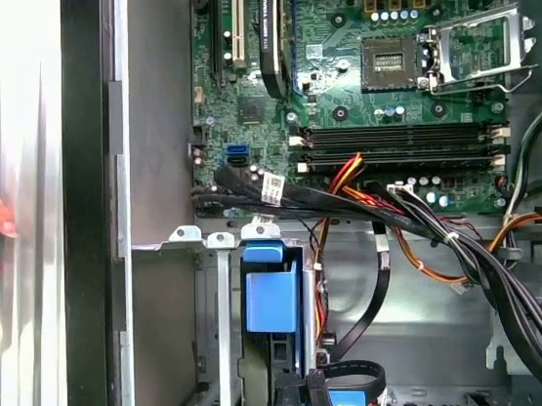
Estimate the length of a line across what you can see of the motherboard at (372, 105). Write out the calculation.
True size ≈ 24.2 cm
Opposite edges: (194, 103), (506, 107)
Size in pixels = √((506 - 194)² + (107 - 103)²) = 312 px
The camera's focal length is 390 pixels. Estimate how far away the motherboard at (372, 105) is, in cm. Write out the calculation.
Distance from the camera = focal length × true size / size in pixels = 390 × 24.2 / 312 = 30.2 cm
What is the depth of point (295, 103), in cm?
30.8
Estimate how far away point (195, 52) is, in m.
0.318
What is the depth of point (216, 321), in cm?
32.9
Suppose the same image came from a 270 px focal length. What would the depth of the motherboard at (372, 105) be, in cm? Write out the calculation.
Distance from the camera = focal length × true size / size in pixels = 270 × 24.2 / 312 = 20.9 cm
